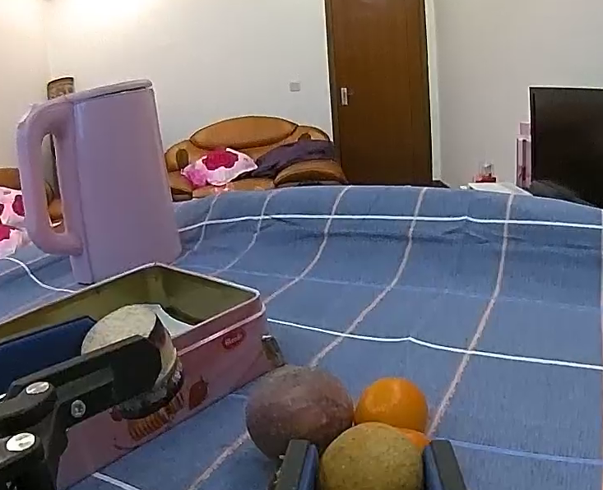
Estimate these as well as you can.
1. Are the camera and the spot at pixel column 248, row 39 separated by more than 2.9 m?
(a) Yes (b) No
a
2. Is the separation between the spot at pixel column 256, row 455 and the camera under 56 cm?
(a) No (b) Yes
b
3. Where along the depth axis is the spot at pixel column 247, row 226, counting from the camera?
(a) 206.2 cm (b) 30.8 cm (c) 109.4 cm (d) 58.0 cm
d
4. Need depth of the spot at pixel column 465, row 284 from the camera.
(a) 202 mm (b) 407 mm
b
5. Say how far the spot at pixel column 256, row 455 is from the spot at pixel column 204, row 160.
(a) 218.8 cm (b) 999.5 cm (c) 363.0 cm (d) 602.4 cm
c
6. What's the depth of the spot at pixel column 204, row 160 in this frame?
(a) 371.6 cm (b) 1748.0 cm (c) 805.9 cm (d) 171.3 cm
a
